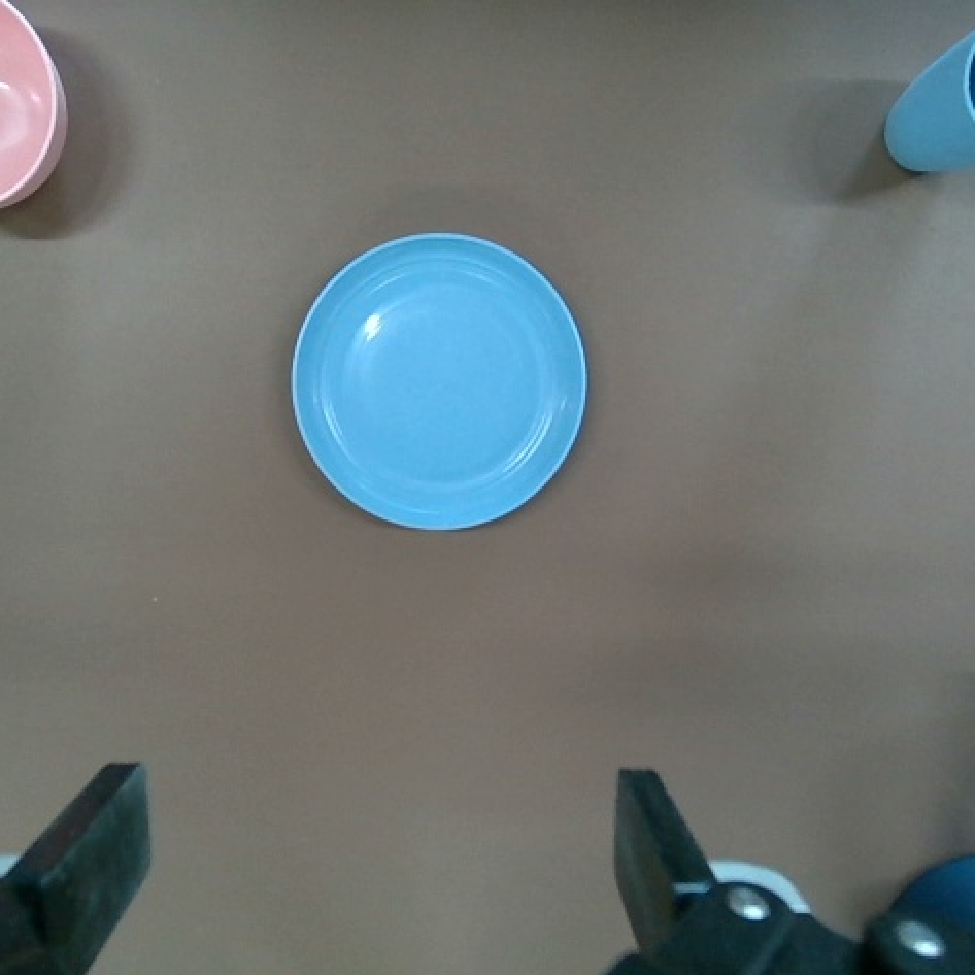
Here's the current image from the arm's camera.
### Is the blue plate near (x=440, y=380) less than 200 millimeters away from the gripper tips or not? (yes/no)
no

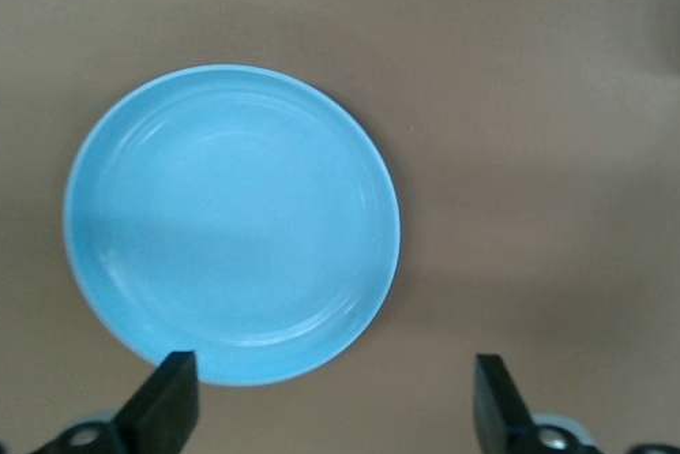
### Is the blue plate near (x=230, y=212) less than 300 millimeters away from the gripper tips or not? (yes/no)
yes

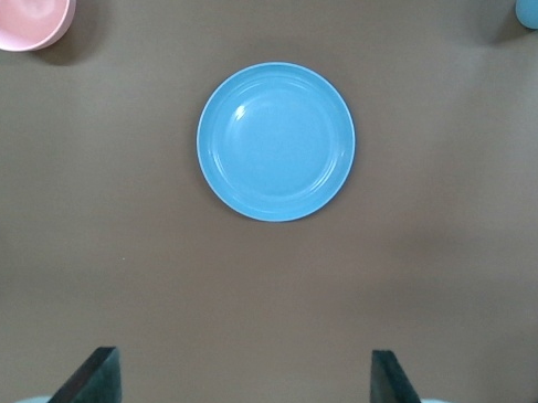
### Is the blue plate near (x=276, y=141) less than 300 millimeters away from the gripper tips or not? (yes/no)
no

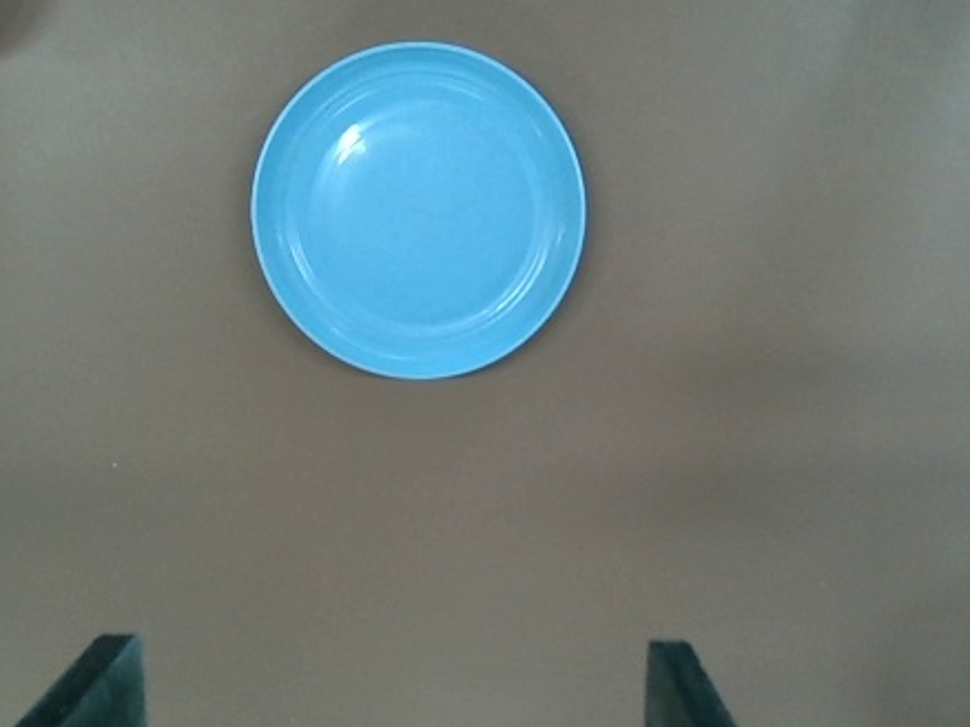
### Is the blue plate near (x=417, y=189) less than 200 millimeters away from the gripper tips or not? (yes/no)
no

